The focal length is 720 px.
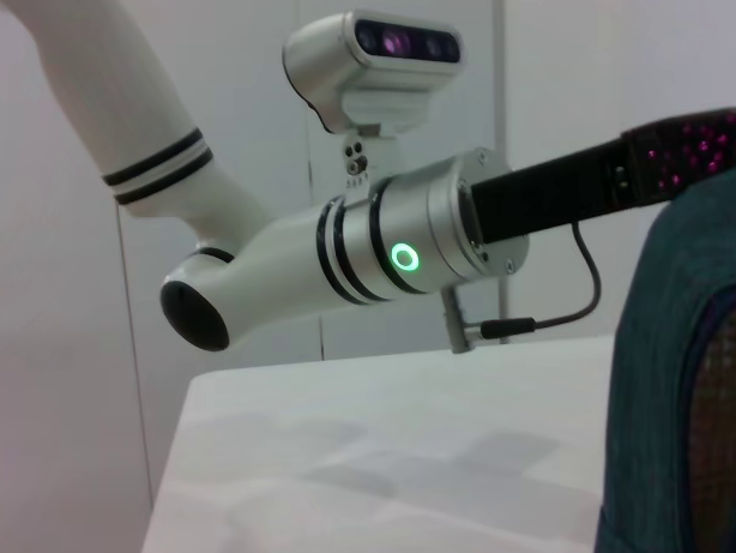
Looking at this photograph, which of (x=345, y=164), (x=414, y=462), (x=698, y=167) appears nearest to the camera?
(x=698, y=167)

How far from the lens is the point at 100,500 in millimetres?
1210

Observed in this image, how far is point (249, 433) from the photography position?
1.595 ft

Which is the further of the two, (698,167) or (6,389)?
(6,389)

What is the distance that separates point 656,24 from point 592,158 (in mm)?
634

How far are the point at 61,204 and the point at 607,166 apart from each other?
102.9 centimetres

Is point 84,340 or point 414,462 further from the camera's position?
point 84,340

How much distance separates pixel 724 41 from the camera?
0.689m

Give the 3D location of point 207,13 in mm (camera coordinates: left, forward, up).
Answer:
(231, 1061, 380)

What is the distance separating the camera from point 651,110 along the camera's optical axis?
0.809 meters

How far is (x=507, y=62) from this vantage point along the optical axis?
109.9 centimetres

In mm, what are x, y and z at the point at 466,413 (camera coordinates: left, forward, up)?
(-68, 500, -94)

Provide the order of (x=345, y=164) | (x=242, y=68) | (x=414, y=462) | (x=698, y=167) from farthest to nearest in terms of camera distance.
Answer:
(x=242, y=68) > (x=414, y=462) > (x=345, y=164) > (x=698, y=167)

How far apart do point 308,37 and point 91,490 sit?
1089mm

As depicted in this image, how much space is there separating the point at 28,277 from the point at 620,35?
90.6 cm

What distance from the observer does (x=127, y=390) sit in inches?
46.52

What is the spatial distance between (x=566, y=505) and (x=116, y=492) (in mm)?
1015

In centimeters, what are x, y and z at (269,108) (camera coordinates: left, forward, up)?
(14.8, 109.0, 25.1)

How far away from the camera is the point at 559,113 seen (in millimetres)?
990

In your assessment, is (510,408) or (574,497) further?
(510,408)

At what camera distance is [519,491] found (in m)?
0.389

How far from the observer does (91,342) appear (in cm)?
116.0

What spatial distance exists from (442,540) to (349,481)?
8.0cm
